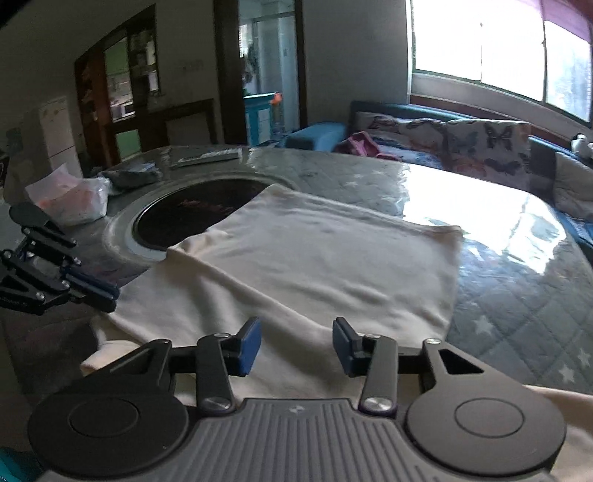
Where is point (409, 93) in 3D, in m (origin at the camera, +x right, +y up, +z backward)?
(0.830, 1.213, -1.662)

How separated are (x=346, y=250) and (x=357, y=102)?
1803 millimetres

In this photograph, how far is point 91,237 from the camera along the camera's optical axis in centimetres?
34.2

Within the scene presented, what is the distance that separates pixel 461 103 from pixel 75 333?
2.50 meters

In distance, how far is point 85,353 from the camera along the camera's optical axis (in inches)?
7.00

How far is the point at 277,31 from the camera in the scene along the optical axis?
9.848 ft

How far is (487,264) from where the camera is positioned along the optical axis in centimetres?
26.1

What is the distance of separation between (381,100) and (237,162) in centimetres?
159.3

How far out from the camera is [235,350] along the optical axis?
10.3cm

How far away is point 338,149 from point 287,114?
108.39 inches

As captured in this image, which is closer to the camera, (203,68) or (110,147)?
(203,68)

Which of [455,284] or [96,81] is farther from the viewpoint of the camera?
[96,81]

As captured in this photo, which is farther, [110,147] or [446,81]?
[110,147]

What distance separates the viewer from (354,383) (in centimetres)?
15.5

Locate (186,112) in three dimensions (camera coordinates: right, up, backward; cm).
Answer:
(-99.9, 129.8, -209.9)

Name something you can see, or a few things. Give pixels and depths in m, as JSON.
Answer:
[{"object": "plastic bag", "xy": [70, 204], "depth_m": 0.355}, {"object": "remote", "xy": [208, 158], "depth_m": 0.593}, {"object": "garment", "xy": [315, 260], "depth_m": 0.275}, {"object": "table", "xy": [519, 297], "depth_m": 0.216}]

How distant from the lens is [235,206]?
1.301 feet

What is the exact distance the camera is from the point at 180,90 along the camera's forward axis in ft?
6.94
